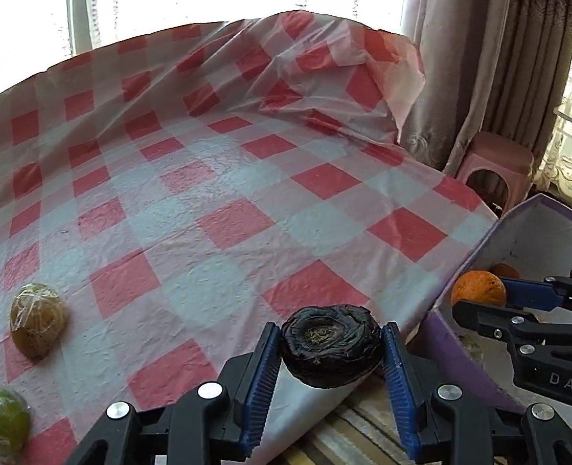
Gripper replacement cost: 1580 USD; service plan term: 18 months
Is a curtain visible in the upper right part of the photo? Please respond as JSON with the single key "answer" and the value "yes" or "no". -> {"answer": "yes"}
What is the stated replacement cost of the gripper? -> The stated replacement cost of the gripper is 1580 USD.
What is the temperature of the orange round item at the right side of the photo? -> The temperature of that item cannot be determined from the photo.
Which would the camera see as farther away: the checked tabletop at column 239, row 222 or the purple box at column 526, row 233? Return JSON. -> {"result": "purple box"}
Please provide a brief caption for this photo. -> Gripper holding a dark fruit beside a table
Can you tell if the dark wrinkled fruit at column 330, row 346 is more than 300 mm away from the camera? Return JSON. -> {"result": false}
